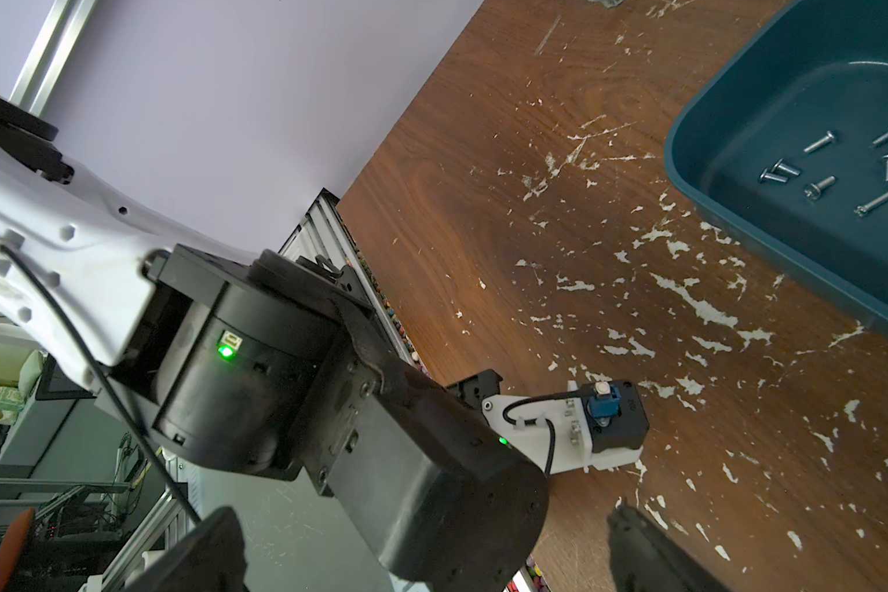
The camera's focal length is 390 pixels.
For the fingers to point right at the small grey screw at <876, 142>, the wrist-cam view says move up.
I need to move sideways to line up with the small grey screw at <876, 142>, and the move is twenty-nine centimetres to the right.
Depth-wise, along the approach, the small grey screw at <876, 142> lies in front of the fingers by twenty-one centimetres.
